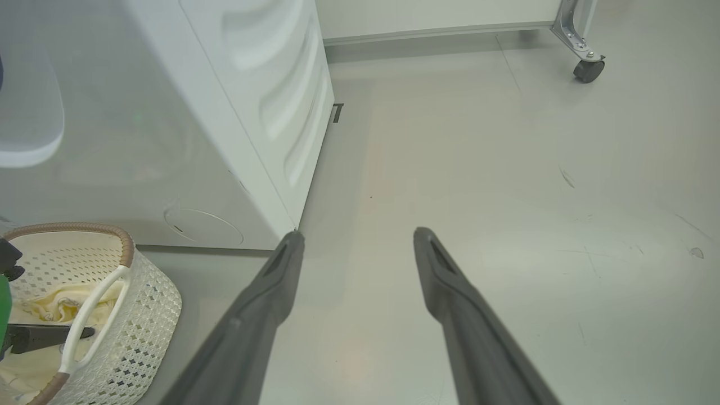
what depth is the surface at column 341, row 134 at Roughly 65.6 cm
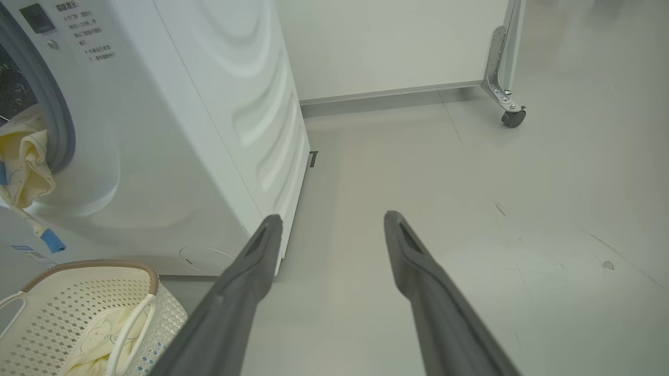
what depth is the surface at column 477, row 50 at Roughly 79.1 cm
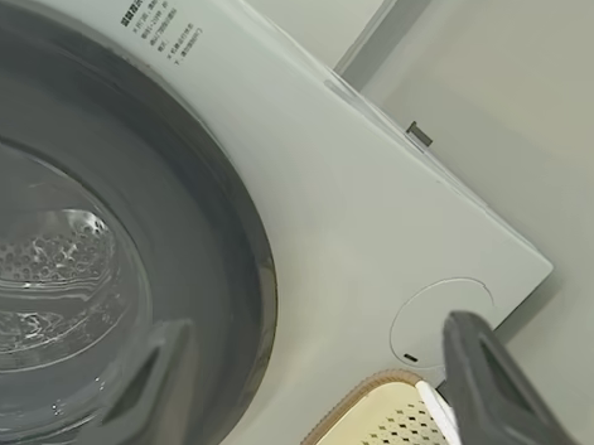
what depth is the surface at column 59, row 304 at Roughly 54.6 cm
